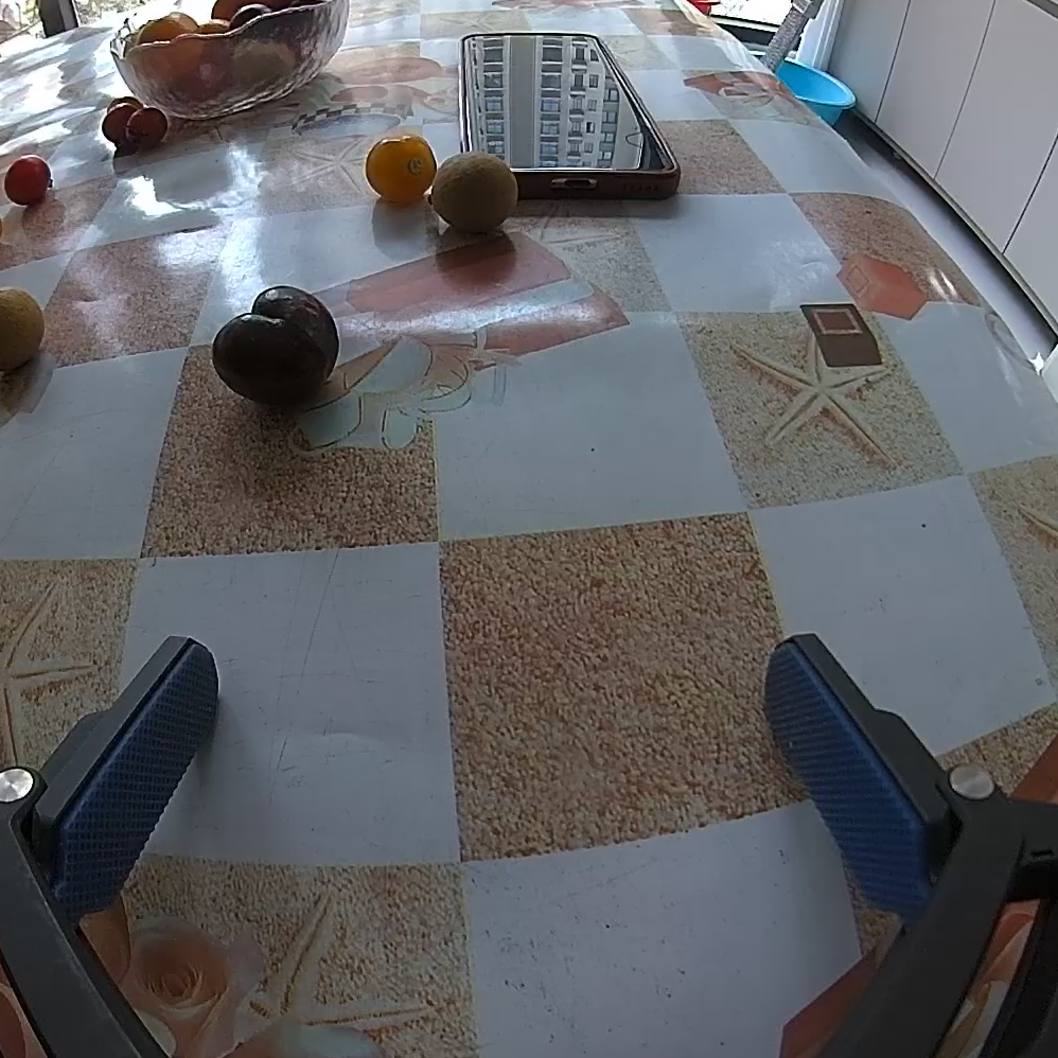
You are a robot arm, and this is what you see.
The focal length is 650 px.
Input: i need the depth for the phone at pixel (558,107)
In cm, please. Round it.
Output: That's 23 cm.
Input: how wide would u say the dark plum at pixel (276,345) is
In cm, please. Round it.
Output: Around 3 cm, I'd say.
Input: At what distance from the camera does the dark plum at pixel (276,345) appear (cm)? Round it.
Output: It's 14 cm away.
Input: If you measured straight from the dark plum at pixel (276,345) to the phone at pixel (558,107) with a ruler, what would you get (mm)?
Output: Somewhere around 169 mm.
